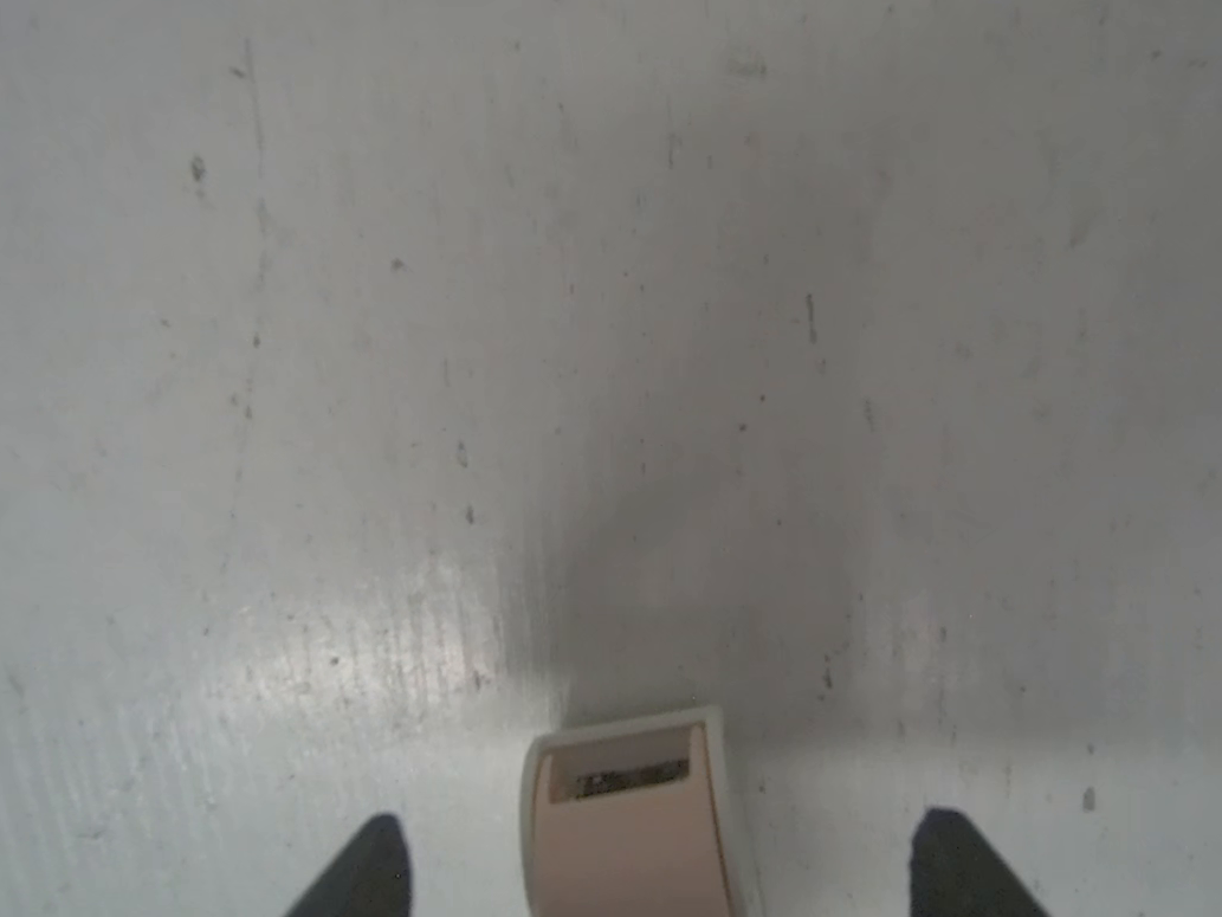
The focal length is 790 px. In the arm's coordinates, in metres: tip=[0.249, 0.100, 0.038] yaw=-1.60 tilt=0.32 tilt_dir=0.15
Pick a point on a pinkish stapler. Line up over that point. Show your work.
Pinkish stapler: pixel (633, 889)
Spot straight below the gripper: (655, 834)
Gap right in the picture ≈ -0.003 m
Gap up in the picture ≈ -0.005 m
Picture right, in the arm's axes = (cos(yaw), sin(yaw)) = (cos(-1.60), sin(-1.60)) = (-0.029, -1.000)
Picture up, in the arm's axes = (-sin(yaw), cos(yaw)) = (1.000, -0.029)
Move = gap right × picture right + gap up × picture up = -0.003 × (-0.029, -1.000) + (-0.005) × (1.000, -0.029) = (-0.005, 0.003) m
Target = tip + move = (0.249, 0.100) + (-0.005, 0.003) = (0.244, 0.103) m
Distance to move = √((-0.005)² + 0.003²) = 0.006 m
Lined up before moving (within 0.02 m)? 0.006 < 0.02, so yes
